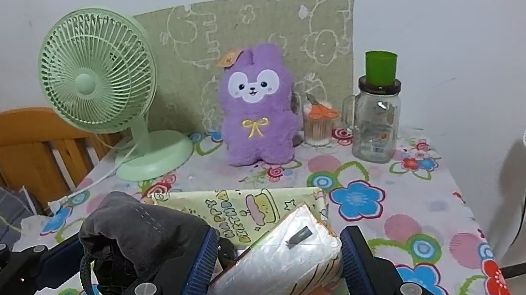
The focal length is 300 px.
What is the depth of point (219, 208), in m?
0.318
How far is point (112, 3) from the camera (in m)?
0.509
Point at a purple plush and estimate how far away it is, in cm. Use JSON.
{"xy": [260, 128], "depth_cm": 50.0}
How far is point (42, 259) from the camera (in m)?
0.103
